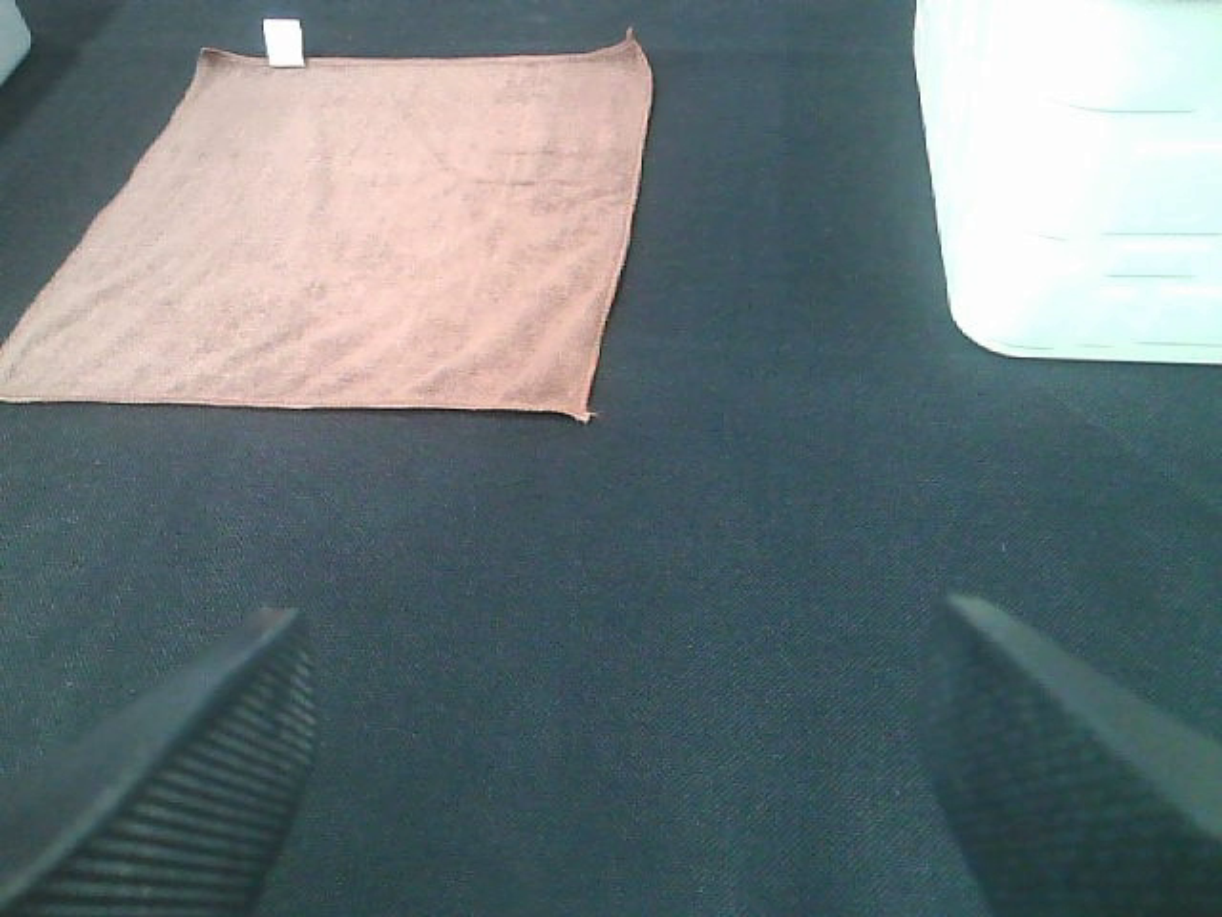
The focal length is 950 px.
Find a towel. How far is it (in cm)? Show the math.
Location: (340, 230)
Edge pixels: (104, 209), (629, 227)
Apparent size = √((629 − 104)² + (227 − 209)²) = 525 px
Actual size ≈ 32.5 cm
Depth = focal length × actual size / apparent size = 950 × 32.5 / 525 = 58.8 cm
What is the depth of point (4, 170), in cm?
63.0
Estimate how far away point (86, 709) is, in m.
0.385
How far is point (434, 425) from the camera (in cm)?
47.0
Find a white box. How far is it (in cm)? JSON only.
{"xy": [1072, 109], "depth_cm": 37.7}
